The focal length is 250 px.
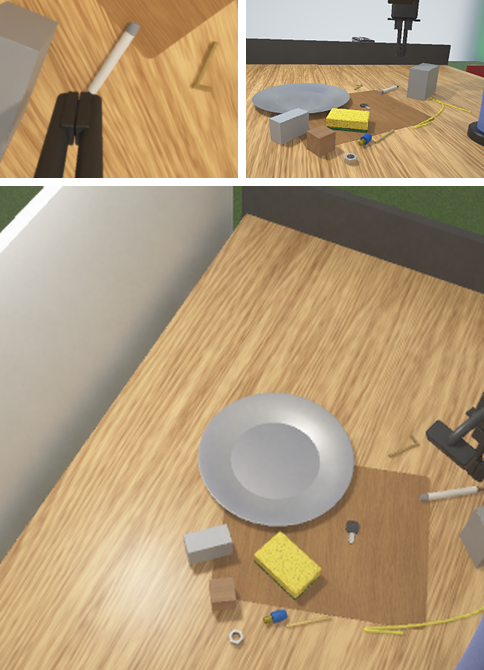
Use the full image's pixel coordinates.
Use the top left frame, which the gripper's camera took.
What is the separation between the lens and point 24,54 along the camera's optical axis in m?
0.186

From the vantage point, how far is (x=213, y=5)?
10.69 inches

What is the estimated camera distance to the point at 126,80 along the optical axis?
1.012ft

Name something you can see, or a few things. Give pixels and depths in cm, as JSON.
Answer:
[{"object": "marker", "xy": [114, 57], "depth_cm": 28.0}, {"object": "hex key", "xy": [203, 69], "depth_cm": 30.1}]

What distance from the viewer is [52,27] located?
0.802 feet

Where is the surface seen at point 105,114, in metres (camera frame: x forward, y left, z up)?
(0.330, 0.018, -0.032)

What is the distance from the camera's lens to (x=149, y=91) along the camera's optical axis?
31.8cm

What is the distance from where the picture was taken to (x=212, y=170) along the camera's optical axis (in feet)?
1.262

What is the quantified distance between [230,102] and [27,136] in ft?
0.869

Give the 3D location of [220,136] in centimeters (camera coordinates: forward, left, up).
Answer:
(35.6, -13.2, -6.1)

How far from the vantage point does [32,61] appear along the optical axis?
0.620 ft

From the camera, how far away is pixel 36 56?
7.37 inches
